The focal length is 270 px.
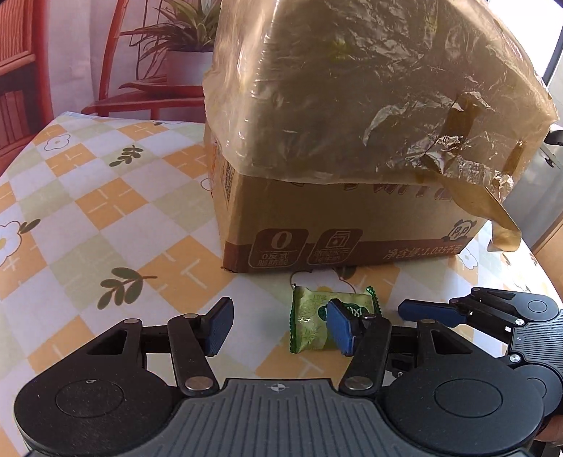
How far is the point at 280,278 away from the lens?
0.665ft

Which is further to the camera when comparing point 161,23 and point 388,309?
point 161,23

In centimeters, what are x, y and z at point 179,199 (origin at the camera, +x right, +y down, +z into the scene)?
(-9.3, -2.7, 23.4)

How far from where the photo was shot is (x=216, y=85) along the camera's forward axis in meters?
0.17

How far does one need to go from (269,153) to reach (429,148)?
0.10 meters

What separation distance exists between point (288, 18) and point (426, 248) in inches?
9.30

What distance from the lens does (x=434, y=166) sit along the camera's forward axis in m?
0.15

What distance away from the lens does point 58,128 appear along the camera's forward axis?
27.5 centimetres

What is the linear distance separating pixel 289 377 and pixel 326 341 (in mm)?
34

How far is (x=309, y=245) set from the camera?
18.6cm

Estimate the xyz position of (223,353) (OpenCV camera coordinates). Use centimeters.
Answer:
(-3.6, 7.7, 15.2)

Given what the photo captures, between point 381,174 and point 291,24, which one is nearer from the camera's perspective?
point 291,24

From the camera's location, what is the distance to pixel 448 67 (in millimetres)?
100

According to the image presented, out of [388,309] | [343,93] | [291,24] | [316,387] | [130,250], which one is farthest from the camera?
[388,309]

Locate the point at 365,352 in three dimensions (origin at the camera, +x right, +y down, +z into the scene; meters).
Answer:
(0.026, 0.037, 0.073)

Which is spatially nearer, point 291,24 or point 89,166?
point 291,24

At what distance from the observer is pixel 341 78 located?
0.10 m

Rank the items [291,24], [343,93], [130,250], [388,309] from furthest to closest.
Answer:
[388,309]
[130,250]
[343,93]
[291,24]

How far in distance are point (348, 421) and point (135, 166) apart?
28.7 cm

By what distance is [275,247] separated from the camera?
0.18 meters

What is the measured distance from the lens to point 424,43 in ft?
0.29

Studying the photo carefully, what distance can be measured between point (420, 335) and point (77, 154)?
35.6 cm

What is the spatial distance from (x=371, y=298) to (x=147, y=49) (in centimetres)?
56.2
